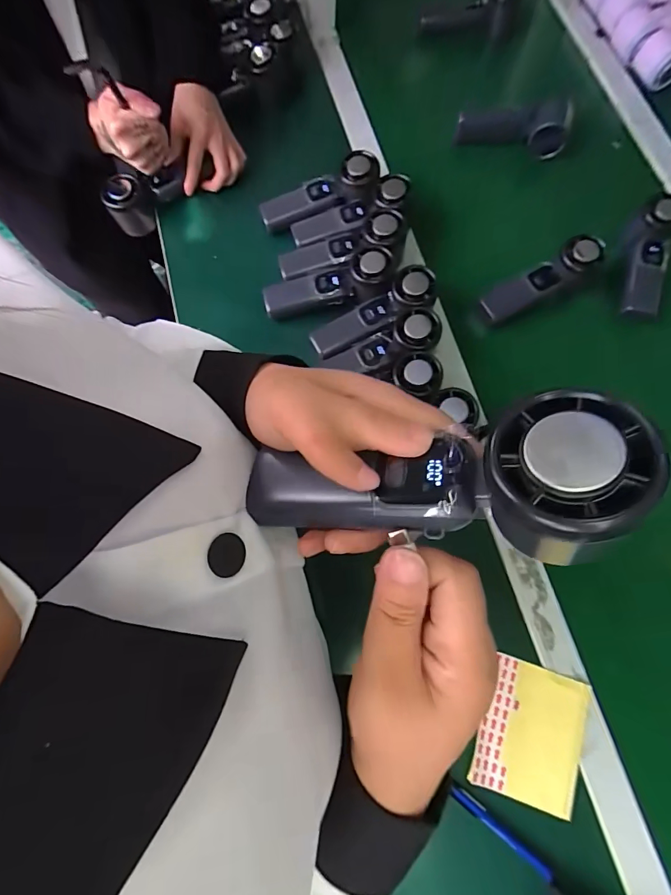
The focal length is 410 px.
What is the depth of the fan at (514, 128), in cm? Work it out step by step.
Endpoints: (454, 142), (573, 124)
True size ≈ 17.9 cm
Size in pixels = √((573 - 454)² + (142 - 124)²) = 120 px
Depth = focal length × true size / size in pixels = 410 × 17.9 / 120 = 61.2 cm
